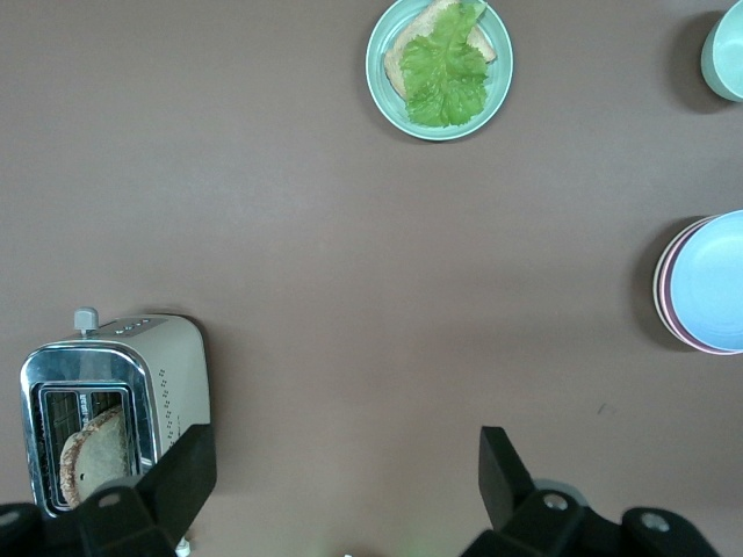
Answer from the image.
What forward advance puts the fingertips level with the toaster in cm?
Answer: 34.3 cm
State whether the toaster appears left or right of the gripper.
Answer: Left
